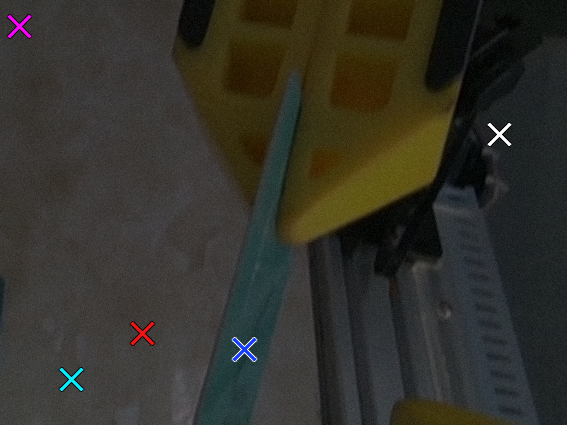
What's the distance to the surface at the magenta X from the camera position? In this image, the depth of the surface at the magenta X is roughly 43.3 cm.
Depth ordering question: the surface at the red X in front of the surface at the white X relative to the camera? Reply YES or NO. YES
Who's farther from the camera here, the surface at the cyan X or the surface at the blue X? Comparing the surface at the blue X and the surface at the cyan X, the more distant object is the surface at the cyan X.
